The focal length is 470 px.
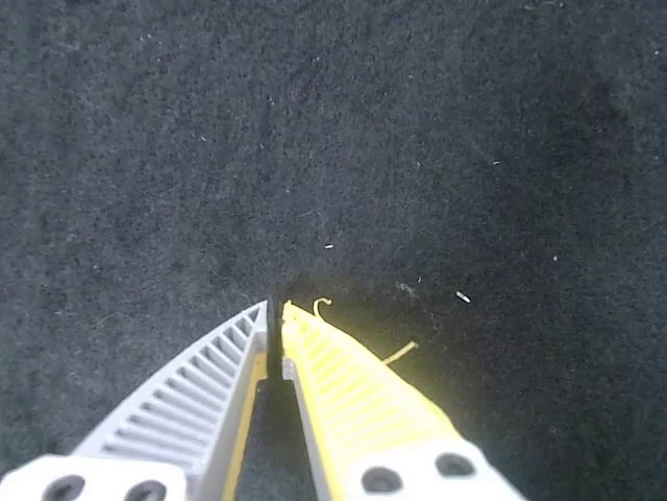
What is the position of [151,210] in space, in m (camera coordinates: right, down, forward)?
(-0.047, -0.009, 0.133)

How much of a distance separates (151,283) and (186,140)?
41 millimetres

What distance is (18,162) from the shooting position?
0.133 metres

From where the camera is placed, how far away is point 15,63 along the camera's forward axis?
0.134 metres

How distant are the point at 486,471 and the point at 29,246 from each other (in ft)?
0.411

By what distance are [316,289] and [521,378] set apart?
6.3cm

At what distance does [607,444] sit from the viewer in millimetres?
133

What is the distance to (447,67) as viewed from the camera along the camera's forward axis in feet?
0.453

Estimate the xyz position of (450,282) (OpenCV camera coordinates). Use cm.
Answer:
(3.7, 1.1, 13.5)

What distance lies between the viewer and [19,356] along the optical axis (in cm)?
13.0

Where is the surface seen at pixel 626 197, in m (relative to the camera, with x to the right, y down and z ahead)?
(0.088, -0.013, 0.137)

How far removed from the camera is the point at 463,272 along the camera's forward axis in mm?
135

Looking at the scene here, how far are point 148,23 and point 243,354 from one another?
0.320 feet

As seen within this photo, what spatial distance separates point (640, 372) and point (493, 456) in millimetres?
48

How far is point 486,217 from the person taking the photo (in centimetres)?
13.6

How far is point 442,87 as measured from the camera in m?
0.138

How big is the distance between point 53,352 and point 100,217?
39 millimetres

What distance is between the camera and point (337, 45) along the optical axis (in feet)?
0.450
